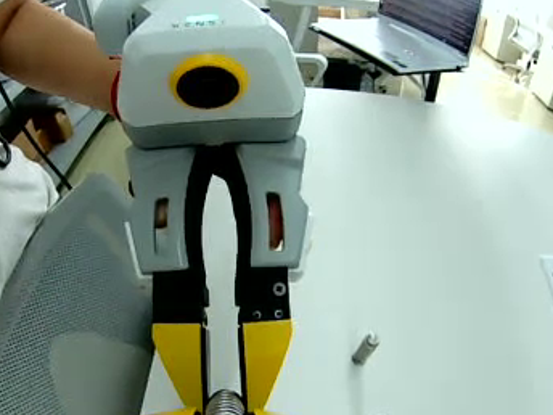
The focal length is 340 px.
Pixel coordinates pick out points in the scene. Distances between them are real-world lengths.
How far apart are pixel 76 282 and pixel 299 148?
0.28m

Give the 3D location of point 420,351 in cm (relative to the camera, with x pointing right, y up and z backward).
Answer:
(17.0, -15.5, -33.8)

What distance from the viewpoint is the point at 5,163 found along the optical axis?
0.23 m

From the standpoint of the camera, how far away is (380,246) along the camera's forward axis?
0.44 m

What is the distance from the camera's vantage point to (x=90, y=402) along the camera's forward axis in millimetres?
269

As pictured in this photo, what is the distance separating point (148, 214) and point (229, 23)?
0.09 m

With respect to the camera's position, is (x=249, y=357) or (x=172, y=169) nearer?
(x=249, y=357)

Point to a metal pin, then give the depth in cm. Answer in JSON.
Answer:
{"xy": [367, 348], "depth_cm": 29.5}

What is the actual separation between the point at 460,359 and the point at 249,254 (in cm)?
33.6

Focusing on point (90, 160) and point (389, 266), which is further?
point (90, 160)

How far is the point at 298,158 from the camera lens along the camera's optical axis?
0.15m

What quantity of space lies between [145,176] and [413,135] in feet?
1.97

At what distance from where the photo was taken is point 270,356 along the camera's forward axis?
0.12 m

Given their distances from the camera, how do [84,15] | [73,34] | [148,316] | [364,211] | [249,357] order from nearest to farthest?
[249,357] → [73,34] → [148,316] → [364,211] → [84,15]

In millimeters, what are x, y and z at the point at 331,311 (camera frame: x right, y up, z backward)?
(66, -116, -372)

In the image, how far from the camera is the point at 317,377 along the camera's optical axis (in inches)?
12.52

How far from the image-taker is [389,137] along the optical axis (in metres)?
0.62

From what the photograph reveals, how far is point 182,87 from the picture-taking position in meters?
0.11
